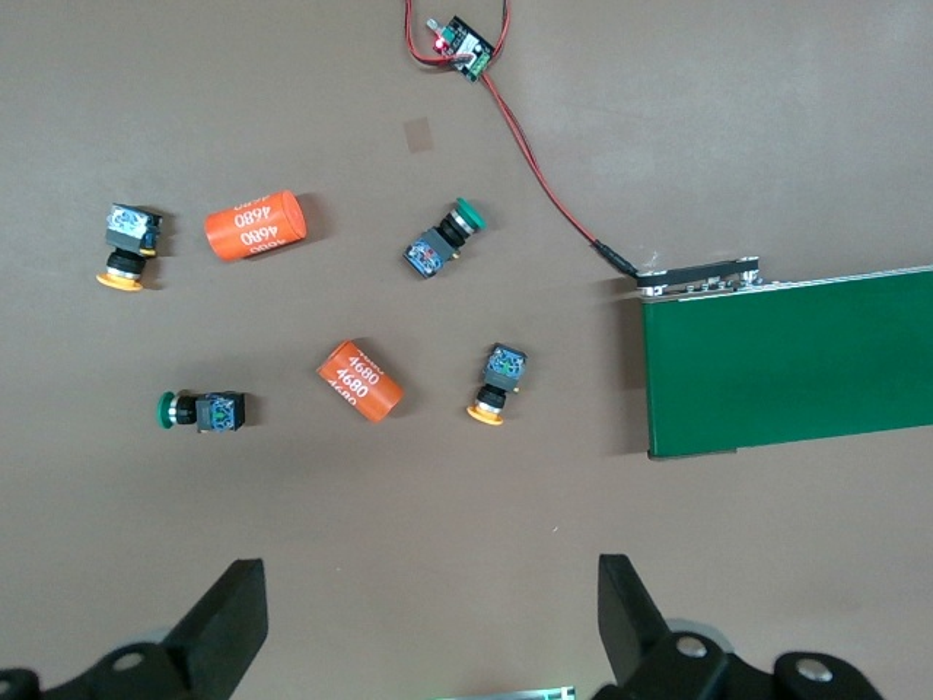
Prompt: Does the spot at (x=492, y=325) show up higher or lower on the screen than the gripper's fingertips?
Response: Higher.

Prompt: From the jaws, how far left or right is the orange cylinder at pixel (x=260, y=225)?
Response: 18.4 cm to the left.

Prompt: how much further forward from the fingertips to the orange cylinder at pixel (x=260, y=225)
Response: ~36.6 cm.

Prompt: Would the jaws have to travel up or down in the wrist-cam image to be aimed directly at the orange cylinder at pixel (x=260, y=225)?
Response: Up.

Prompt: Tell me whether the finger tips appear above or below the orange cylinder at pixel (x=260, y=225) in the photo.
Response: Below.

